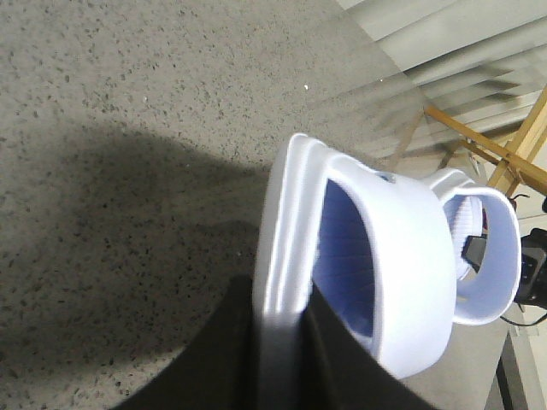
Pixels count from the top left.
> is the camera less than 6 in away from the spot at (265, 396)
yep
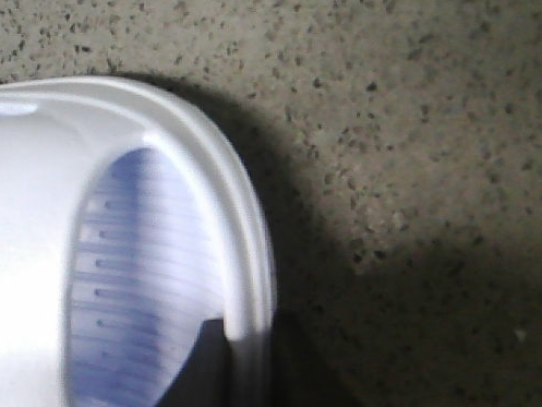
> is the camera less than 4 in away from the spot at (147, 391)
nope
